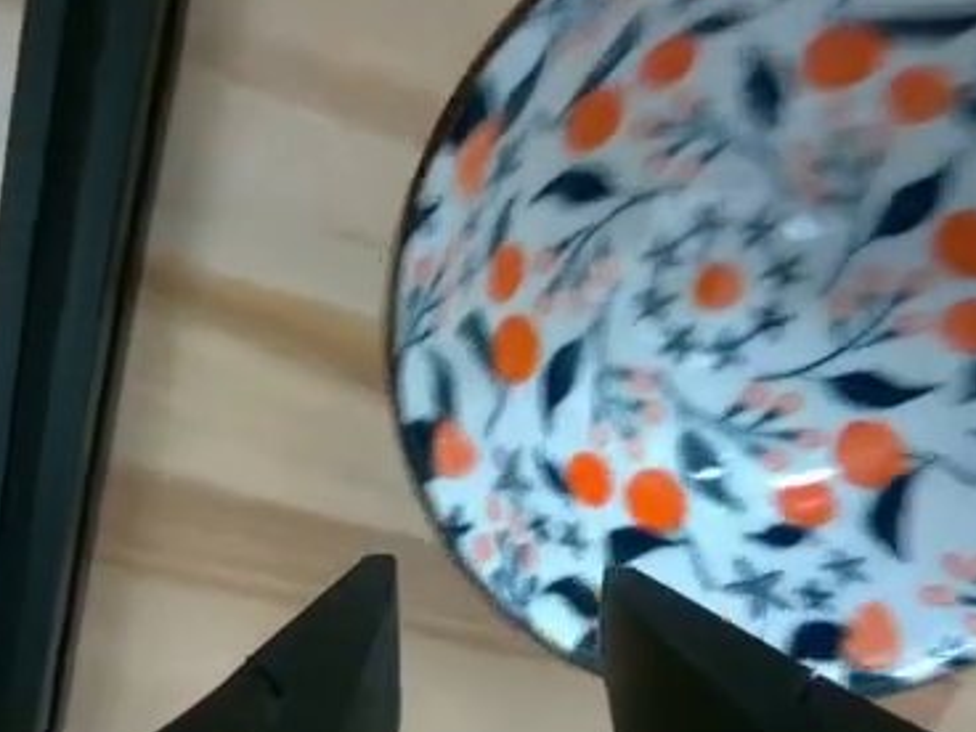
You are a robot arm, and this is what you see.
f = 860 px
<question>Vertical misalignment, gripper frame, to the black frame post @ (102, 14): how much and which way?</question>
<answer>up 7.6 centimetres</answer>
<question>if the hand moves 10 centimetres straight ahead, does it still fall short of the black frame post @ (102, 14)
Reply YES or NO.</question>
<answer>NO</answer>
<question>So is the black frame post @ (102, 14) left of the fingers, or right of them?</question>
<answer>left</answer>
